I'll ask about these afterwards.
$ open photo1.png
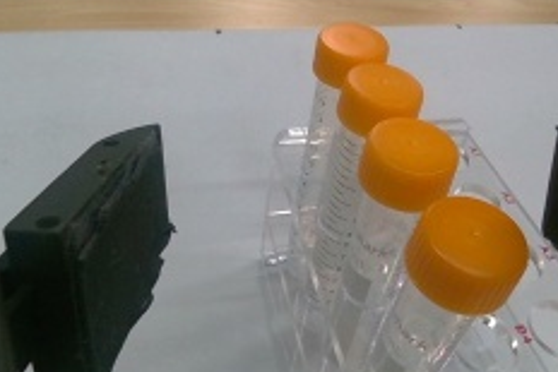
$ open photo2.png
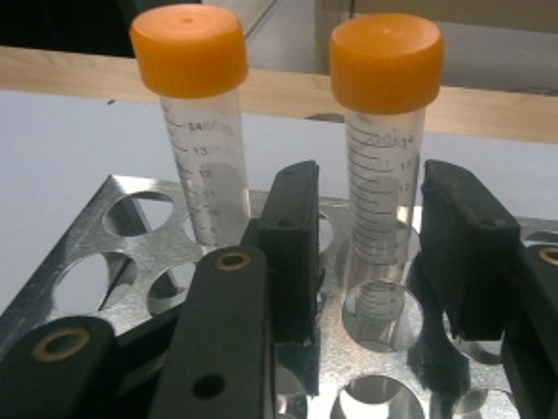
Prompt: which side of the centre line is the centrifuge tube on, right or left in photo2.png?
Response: right

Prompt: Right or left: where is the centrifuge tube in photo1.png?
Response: right

